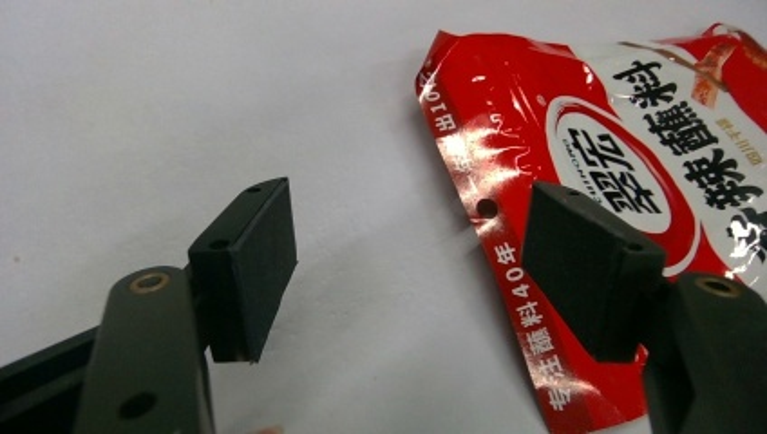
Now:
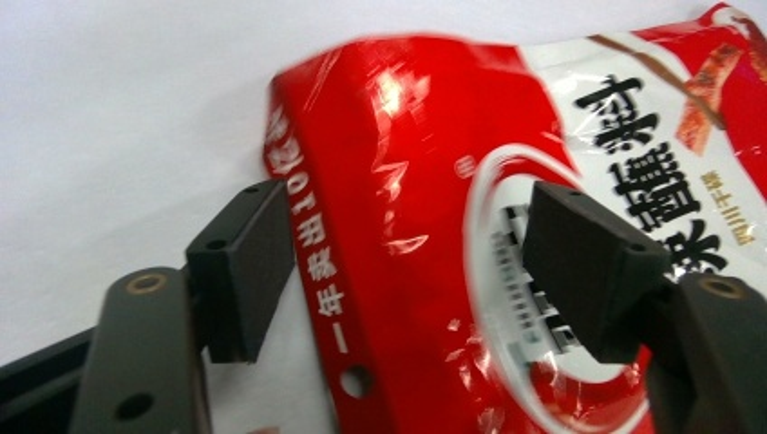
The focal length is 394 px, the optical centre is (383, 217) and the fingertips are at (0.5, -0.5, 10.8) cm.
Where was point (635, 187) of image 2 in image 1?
[665, 128]
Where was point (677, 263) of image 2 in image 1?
[704, 176]
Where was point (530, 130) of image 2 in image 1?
[582, 90]
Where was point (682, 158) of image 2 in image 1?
[699, 110]
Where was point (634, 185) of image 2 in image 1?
[664, 127]
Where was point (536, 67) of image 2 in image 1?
[582, 57]
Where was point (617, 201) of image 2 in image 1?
[652, 136]
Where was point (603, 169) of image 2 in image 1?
[638, 117]
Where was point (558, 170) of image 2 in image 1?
[605, 115]
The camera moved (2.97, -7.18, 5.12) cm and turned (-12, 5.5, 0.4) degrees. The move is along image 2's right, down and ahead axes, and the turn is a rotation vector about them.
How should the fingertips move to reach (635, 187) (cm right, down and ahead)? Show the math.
Same point in image 1: (665, 128)
Lens distortion: small
With the camera's turn undone = (665, 128) rotated by (12, -5.5, -0.4) degrees = (628, 42)
Shift in y = 42 - 187 = -145 px
Pixels from centre = 42 - 217 = -175 px
Depth = (focal length * move down - pixels from centre * move ahead) / shift = (394 * (-7.18) - (-175) * 5.12) / (-145) = (-2828.92 - (-896)) / (-145) = -1932.92 / (-145) = 13.3 cm
Right of the camera = (x - centre x) * depth / focal length = (635 - 383) * 13.3 / 394 = 8.5 cm
Down from the camera = (y - centre y) * depth / focal length = (187 - 217) * 13.3 / 394 = -1.0 cm
From the fingertips = (right, down, depth) - fingertips = (8.5, -1.0, 13.3) - (0.5, -0.5, 10.8) = (8.0, -0.5, 2.5) cm
Is that point where the fingertips would close? no
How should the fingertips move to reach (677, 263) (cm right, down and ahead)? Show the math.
Same point in image 1: (704, 176)
Lens distortion: small
With the camera's turn undone = (704, 176) rotated by (12, -5.5, -0.4) degrees = (657, 93)
Shift in y = 93 - 263 = -170 px
Pixels from centre = 93 - 217 = -124 px
Depth = (focal length * move down - pixels from centre * move ahead) / shift = (394 * (-7.18) - (-124) * 5.12) / (-170) = (-2828.92 - (-634.88)) / (-170) = -2194.04 / (-170) = 12.9 cm
Right of the camera = (x - centre x) * depth / focal length = (677 - 383) * 12.9 / 394 = 9.6 cm
Down from the camera = (y - centre y) * depth / focal length = (263 - 217) * 12.9 / 394 = 1.5 cm
From the fingertips = (right, down, depth) - fingertips = (9.6, 1.5, 12.9) - (0.5, -0.5, 10.8) = (9.1, 2.0, 2.1) cm
Is that point where the fingertips would close? no
